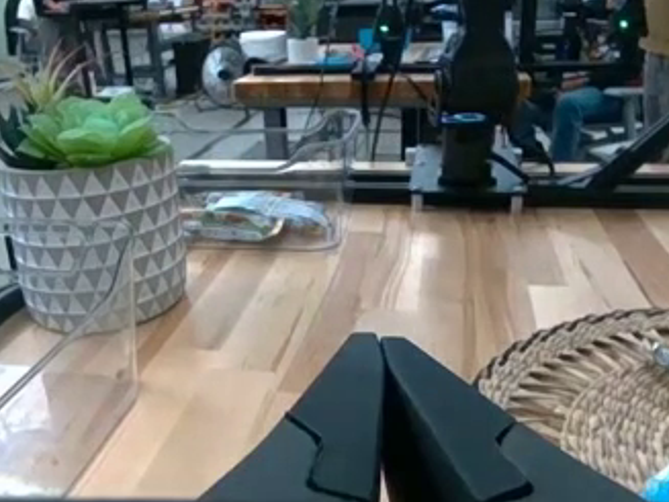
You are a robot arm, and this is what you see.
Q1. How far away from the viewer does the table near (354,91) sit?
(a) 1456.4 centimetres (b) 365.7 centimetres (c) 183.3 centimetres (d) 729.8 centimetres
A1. c

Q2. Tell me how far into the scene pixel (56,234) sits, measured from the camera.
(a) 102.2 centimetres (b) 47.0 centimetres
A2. b

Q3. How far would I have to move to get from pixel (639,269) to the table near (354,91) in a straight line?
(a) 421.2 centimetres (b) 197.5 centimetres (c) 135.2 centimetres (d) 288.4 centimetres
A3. c

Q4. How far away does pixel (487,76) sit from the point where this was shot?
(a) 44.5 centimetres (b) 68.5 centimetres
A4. b

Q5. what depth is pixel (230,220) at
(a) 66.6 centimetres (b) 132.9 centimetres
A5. a

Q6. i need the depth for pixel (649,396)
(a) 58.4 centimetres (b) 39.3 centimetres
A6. b

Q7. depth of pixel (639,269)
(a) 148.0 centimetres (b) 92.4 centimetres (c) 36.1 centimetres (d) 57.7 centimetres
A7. d

